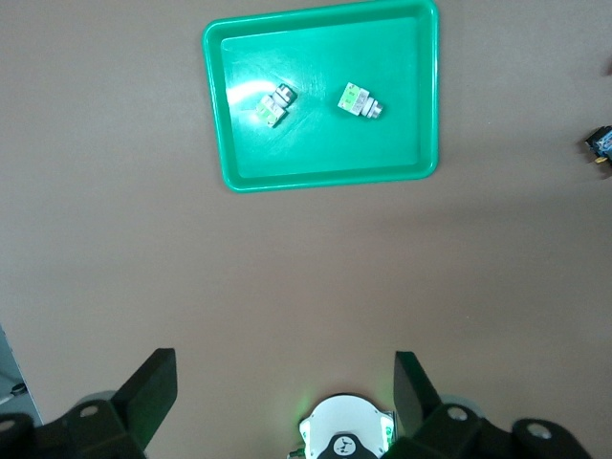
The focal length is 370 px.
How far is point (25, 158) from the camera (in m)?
0.626
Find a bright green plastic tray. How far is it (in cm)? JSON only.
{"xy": [375, 45], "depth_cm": 54.4}
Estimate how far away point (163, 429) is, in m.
0.790
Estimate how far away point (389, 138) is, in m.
0.584
